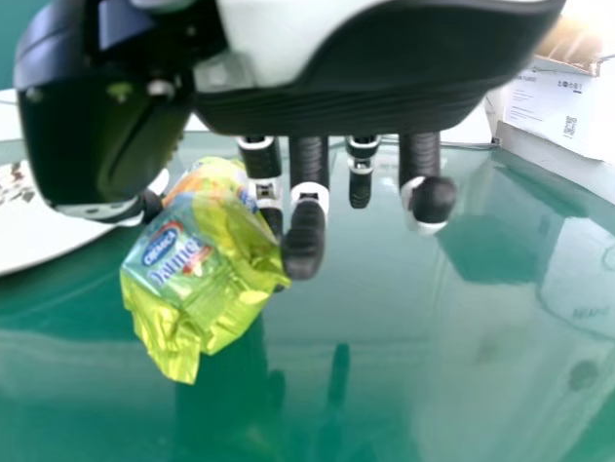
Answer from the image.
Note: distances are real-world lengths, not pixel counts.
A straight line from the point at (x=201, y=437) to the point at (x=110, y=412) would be 4 cm long.
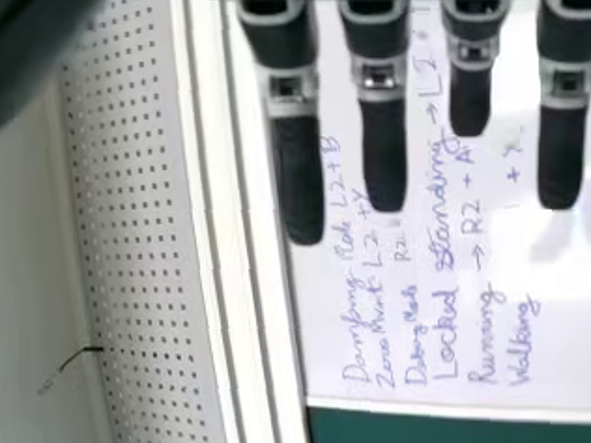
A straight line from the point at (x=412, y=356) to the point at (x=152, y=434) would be 37 cm long.
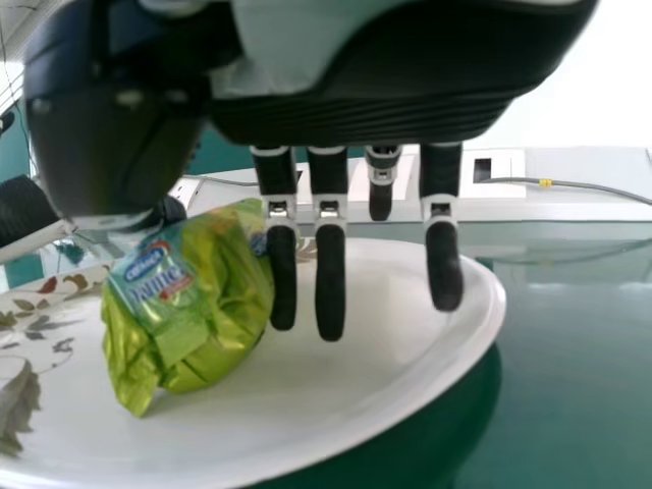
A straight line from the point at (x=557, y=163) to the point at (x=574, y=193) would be 6 cm long.
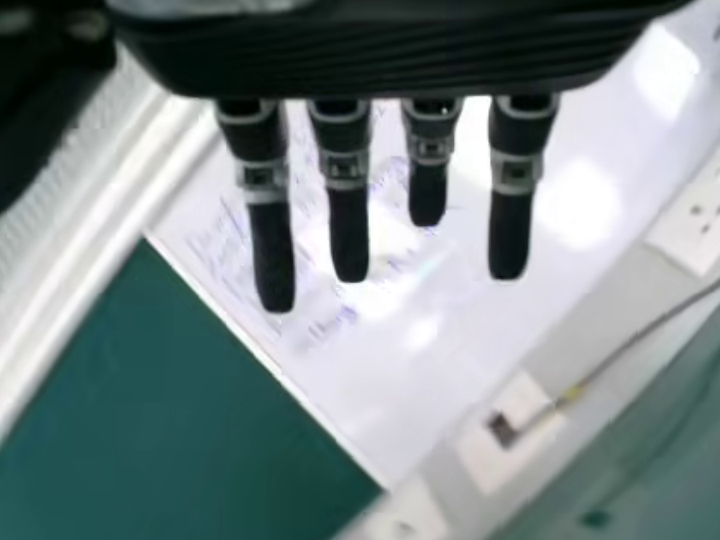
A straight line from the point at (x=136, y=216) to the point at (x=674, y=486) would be 63 cm long.
